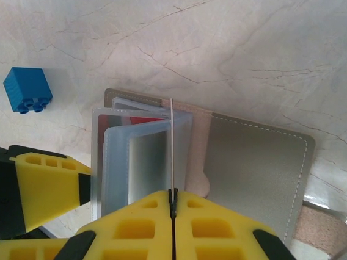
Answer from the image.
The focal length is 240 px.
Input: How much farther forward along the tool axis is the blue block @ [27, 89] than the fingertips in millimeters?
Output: I'd say 170mm.
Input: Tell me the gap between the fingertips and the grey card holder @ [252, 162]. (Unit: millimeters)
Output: 70mm, roughly.
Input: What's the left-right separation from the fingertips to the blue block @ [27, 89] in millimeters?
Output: 152mm left.
